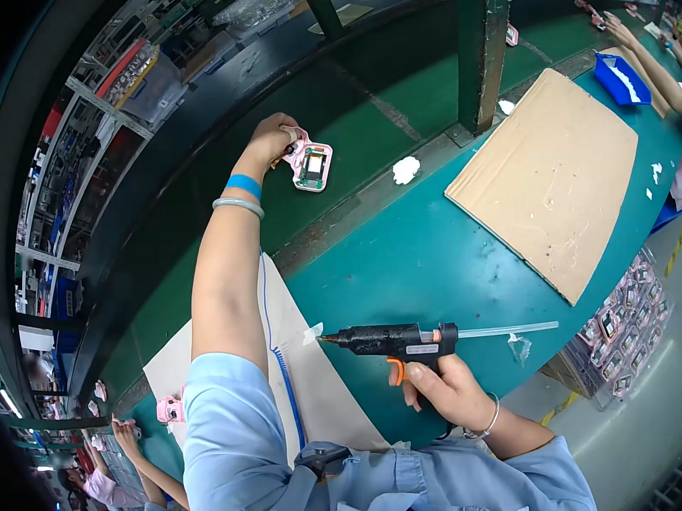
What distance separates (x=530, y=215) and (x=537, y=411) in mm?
1054

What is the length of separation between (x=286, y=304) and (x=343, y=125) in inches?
12.64

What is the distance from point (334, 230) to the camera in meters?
0.373

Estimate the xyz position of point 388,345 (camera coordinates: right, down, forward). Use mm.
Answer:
(41, 80, 222)

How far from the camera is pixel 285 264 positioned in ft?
1.271

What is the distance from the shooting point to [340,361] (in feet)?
1.098

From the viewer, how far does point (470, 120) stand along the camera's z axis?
0.985 feet

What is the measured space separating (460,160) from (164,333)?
67.4cm

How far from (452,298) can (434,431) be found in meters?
0.188

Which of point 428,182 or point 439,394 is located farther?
point 428,182

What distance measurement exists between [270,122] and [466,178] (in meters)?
0.304

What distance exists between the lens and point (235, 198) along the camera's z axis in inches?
11.79

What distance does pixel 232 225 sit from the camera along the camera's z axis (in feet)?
0.911

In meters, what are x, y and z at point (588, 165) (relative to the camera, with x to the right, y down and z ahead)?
(0.379, -0.139, 0.247)

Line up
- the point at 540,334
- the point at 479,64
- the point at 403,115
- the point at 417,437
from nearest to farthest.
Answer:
the point at 479,64
the point at 540,334
the point at 417,437
the point at 403,115

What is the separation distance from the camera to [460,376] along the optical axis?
8.36 inches

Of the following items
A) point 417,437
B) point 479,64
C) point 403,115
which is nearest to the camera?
point 479,64

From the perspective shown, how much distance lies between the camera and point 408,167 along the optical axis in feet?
1.168

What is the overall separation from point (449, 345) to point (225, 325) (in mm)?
211

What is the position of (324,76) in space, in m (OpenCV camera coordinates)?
(-0.045, -0.393, 0.481)

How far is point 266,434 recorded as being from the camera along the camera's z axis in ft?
0.585

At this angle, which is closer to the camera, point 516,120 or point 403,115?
point 516,120

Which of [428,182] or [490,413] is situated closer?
[490,413]
